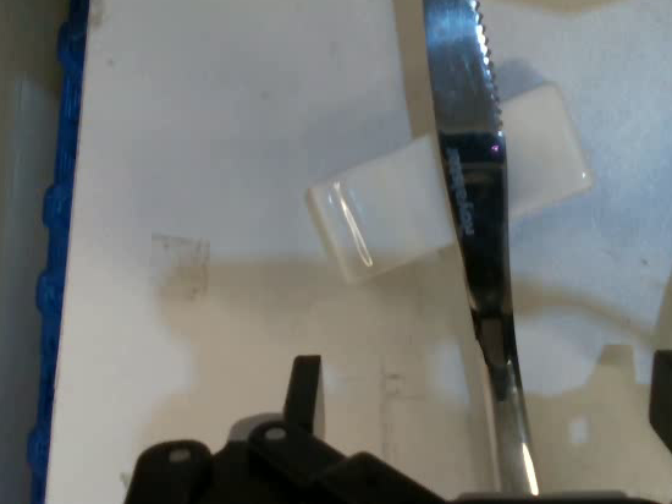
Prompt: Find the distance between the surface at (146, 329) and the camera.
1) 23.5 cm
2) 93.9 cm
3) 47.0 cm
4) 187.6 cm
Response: 1) 23.5 cm

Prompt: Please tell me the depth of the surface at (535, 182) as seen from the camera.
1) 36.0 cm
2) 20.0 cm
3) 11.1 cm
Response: 2) 20.0 cm

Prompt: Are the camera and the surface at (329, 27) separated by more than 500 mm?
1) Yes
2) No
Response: 2) No

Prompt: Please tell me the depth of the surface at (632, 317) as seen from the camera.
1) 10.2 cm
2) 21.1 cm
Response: 2) 21.1 cm

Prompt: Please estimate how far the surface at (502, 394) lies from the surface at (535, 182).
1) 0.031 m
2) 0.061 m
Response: 2) 0.061 m

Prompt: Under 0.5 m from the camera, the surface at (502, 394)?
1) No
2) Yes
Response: 2) Yes

